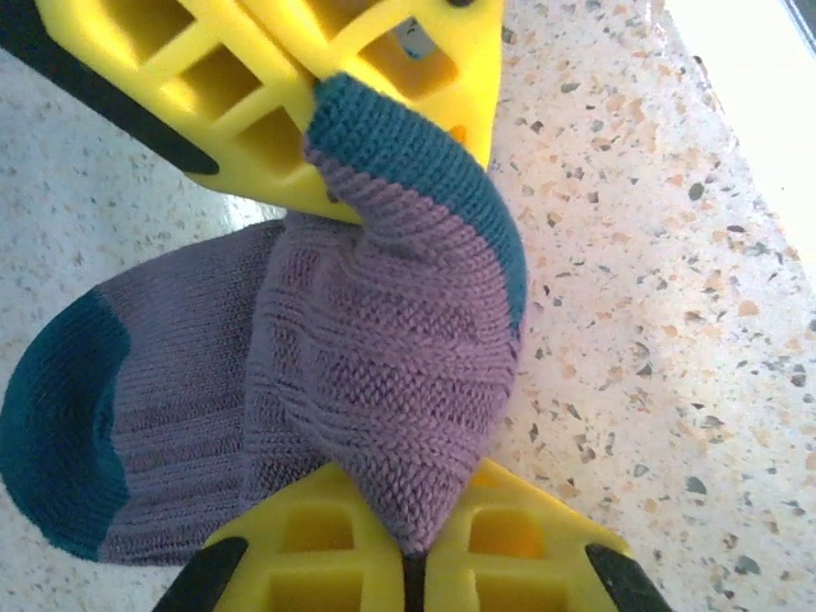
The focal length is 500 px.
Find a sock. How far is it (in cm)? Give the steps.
Location: (123, 458)
Edge pixels: (107, 562), (149, 262)
Size in the image = √((149 - 107)² + (562 - 262)²) = 303 px
True size ≈ 7.7 cm
Distance = focal length × true size / size in the image = 500 × 7.7 / 303 = 12.7 cm
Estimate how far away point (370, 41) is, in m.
0.061
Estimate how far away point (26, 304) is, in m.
0.169
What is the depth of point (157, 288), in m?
0.130
